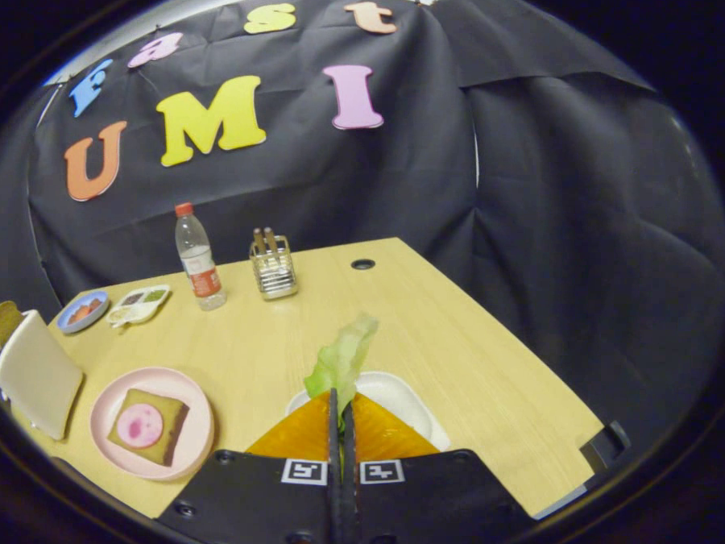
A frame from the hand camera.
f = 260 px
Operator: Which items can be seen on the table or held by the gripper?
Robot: A bottle, a metal utensil holder, plates, small dishes, a slice of bread with a pink round topping, a white appliance and a leafy green piece.
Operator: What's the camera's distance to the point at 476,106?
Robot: Somewhere near 638mm.
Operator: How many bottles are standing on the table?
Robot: One bottle.
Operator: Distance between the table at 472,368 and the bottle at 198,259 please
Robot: Roughly 477mm.
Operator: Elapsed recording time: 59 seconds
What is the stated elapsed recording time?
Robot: The stated elapsed recording time is 59 seconds.
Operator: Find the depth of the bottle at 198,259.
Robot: Maybe 400mm.
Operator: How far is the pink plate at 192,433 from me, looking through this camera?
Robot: 176mm from the camera.
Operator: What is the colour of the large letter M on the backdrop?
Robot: The large letter M is yellow.
